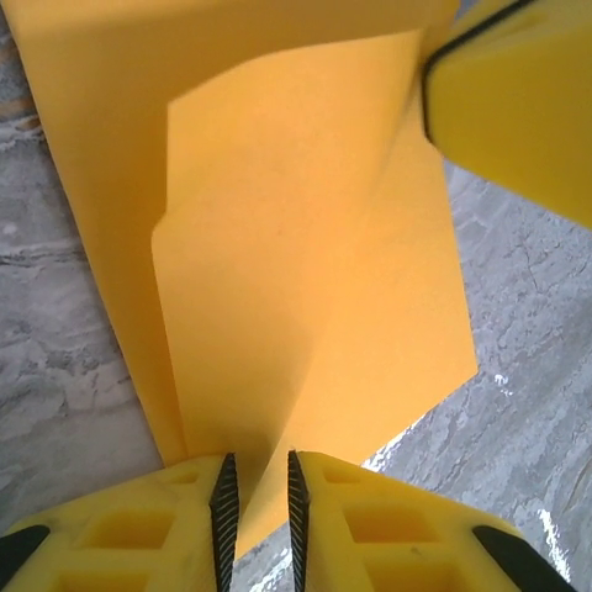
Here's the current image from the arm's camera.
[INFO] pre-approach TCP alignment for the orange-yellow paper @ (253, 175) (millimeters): 1 left, 54 up
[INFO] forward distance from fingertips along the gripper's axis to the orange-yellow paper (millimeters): 19
